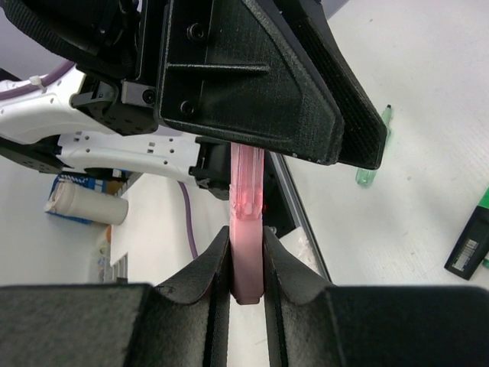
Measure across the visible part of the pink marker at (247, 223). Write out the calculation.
Physical size ~ 1.3 cm
Opposite edges: (230, 223), (262, 224)
Apparent size = sqrt((262 - 230)**2 + (224 - 223)**2) = 32 px
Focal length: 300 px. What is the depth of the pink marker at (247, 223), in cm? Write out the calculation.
Distance = focal length * physical size / apparent size = 300 * 1.3 / 32 = 12.2 cm
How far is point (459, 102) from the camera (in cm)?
35.7
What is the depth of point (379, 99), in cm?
43.2
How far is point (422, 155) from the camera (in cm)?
36.7
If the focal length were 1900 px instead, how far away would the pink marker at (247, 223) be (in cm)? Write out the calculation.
Distance = focal length * physical size / apparent size = 1900 * 1.3 / 32 = 77.2 cm
